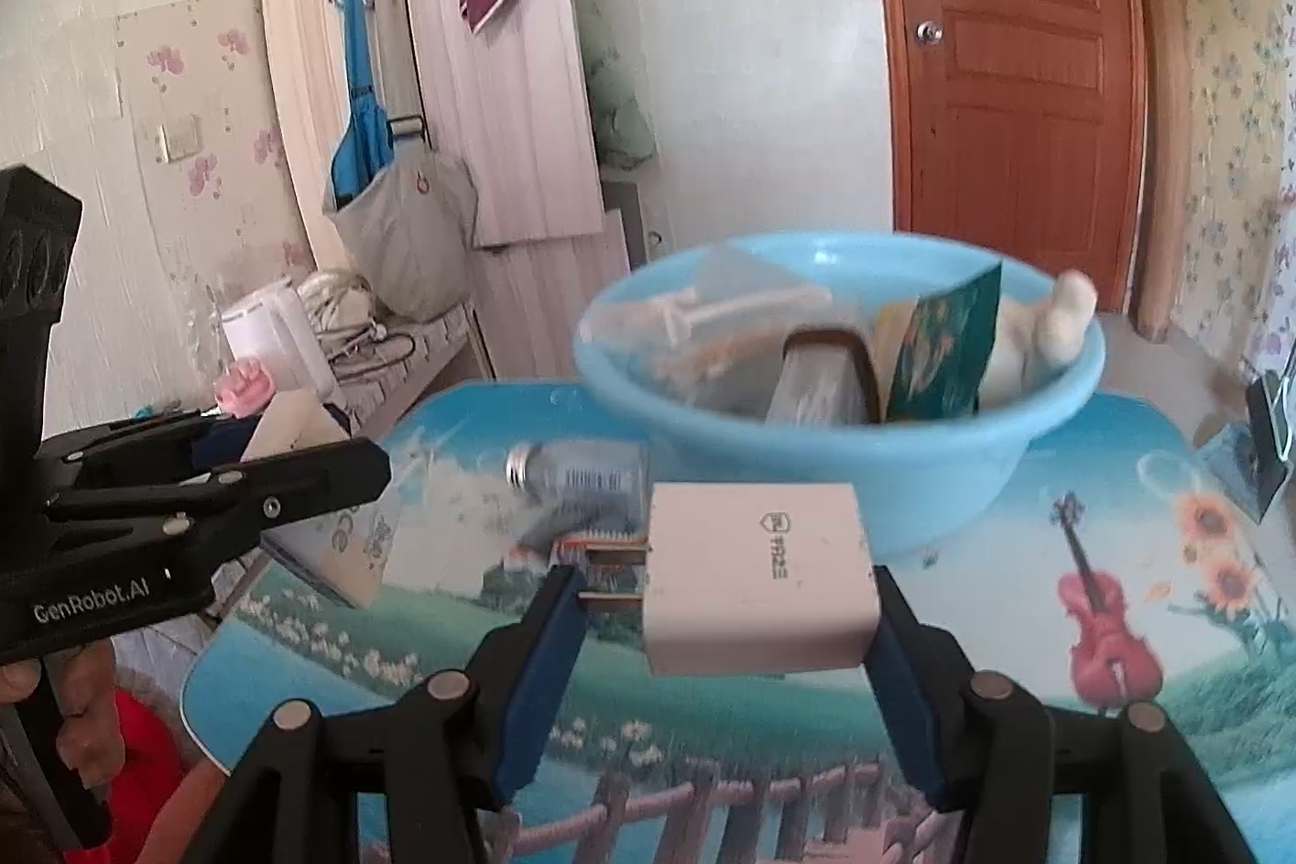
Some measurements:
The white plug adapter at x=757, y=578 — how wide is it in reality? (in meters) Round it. 0.04 meters
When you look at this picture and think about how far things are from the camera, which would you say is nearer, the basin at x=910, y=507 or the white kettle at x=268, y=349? the basin
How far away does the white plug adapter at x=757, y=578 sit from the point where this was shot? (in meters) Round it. 0.10 meters
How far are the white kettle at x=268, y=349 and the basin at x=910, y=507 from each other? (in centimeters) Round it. 76 centimeters
